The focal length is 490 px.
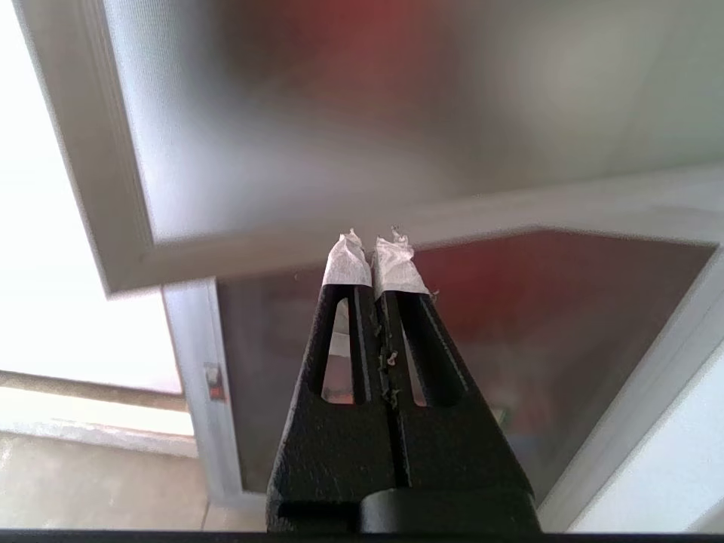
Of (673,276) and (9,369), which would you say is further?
(9,369)

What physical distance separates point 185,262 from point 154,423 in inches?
39.42

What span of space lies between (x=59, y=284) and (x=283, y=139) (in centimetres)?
85.2

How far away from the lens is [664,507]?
65.3 cm

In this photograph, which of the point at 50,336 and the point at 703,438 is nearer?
the point at 703,438

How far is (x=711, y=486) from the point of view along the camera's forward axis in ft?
1.91

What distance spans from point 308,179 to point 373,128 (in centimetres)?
4.8

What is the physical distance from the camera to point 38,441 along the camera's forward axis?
1.18 meters

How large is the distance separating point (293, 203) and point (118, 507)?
3.697 feet

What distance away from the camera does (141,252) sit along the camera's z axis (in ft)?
0.87

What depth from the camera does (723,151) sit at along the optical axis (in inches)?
15.07

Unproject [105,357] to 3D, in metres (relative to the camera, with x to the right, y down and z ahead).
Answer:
(-0.572, 0.193, 1.042)

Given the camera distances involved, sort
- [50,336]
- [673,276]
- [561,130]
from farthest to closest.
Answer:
[50,336]
[673,276]
[561,130]

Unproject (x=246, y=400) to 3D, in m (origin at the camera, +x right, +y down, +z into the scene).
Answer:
(-0.179, 0.200, 0.739)

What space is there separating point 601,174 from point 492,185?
8.6 cm

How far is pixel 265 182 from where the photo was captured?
27.4 cm

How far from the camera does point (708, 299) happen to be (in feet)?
1.87

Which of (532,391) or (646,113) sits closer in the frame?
(646,113)

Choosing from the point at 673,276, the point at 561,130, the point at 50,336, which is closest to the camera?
the point at 561,130

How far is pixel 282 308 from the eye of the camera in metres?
0.61

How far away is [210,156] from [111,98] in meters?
0.06

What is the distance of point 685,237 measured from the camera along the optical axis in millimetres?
522

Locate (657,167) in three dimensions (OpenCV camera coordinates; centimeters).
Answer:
(21.5, -7.6, 36.9)
